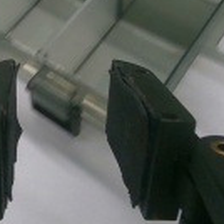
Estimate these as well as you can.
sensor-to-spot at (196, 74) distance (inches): 8
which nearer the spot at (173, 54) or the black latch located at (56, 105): black latch located at (56, 105)
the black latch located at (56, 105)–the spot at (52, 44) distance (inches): 1
